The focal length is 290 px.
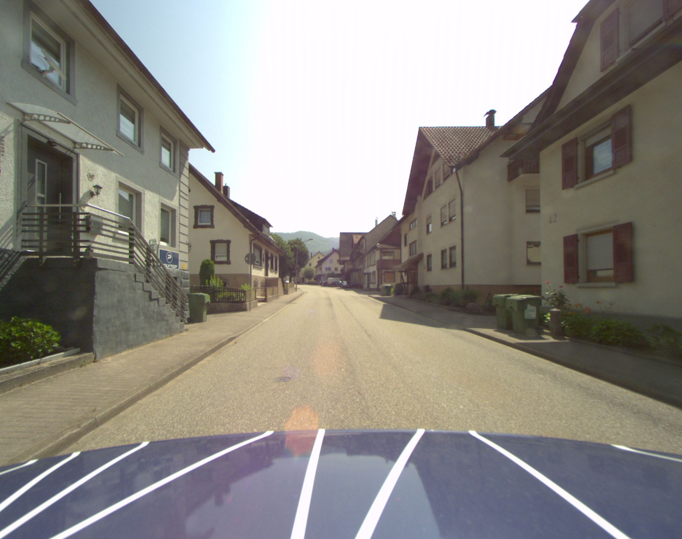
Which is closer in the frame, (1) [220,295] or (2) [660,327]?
(2) [660,327]

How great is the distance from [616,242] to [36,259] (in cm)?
1288

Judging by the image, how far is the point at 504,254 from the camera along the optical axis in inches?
661

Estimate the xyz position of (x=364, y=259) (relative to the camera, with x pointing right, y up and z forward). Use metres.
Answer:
(3.99, 1.76, 54.15)

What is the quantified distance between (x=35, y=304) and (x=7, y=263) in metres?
0.80

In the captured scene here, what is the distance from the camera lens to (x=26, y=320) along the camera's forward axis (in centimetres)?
476

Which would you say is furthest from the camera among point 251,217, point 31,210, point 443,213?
point 251,217

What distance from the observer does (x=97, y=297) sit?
5039mm

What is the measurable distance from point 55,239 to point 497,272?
18000mm

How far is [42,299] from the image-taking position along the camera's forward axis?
480 centimetres

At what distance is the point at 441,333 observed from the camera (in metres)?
9.61

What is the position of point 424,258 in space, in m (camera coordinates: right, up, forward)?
(6.44, 0.80, 23.66)

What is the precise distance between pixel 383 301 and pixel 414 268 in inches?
158

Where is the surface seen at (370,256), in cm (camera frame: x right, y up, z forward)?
(431, 190, 4555)

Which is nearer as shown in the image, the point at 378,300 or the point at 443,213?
the point at 443,213

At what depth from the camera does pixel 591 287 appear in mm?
8860

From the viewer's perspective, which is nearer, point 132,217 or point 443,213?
point 132,217

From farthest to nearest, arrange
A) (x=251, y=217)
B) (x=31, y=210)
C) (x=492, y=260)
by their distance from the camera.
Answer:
(x=251, y=217) → (x=492, y=260) → (x=31, y=210)

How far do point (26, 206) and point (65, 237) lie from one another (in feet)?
2.61

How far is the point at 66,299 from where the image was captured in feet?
15.8

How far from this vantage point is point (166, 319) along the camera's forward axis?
7.20 meters

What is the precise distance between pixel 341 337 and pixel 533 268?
13.2m

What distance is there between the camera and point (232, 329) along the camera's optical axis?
387 inches
